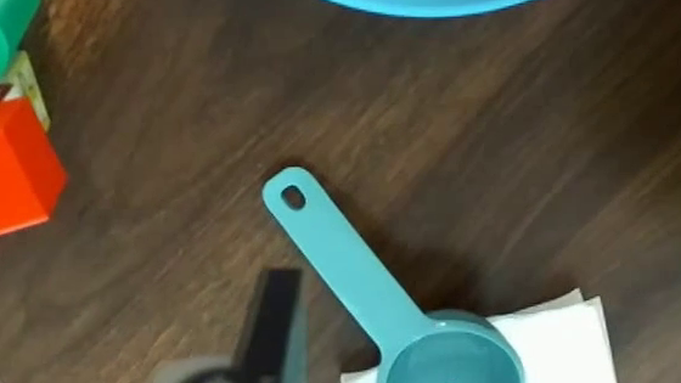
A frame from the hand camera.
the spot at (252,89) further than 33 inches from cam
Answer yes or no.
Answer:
no
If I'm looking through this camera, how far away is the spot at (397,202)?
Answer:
14.2 inches
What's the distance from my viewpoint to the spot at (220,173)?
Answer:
13.7 inches
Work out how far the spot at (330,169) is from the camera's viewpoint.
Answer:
13.9 inches
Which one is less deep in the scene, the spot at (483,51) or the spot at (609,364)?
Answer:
the spot at (483,51)
